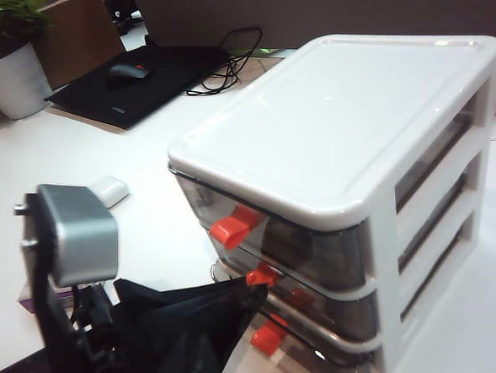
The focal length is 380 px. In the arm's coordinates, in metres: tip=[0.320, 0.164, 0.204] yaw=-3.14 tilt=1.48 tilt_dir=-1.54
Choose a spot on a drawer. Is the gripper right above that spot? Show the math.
Drawer: pixel (353, 168)
Where the gripper would land: below the image
Gap right in the image: about 0.058 m
Gap up in the image: about 0.092 m
Image right, in the arm's axes = (cos(yaw), sin(yaw)) = (cos(-3.14), sin(-3.14)) = (-1.000, -0.002)
Image up, in the arm's axes = (-sin(yaw), cos(yaw)) = (0.002, -1.000)
Move = gap right * image right + gap up * image up = 0.058 * (-1.000, -0.002) + 0.092 * (0.002, -1.000) = (-0.058, -0.092) m
New position = tip + move = (0.320, 0.164) + (-0.058, -0.092) = (0.262, 0.072) m
Length of the move = sqrt((-0.058)^2 + (-0.092)^2) = 0.109 m
Lined up (within 0.02 m)? 0.109 >= 0.02, so no
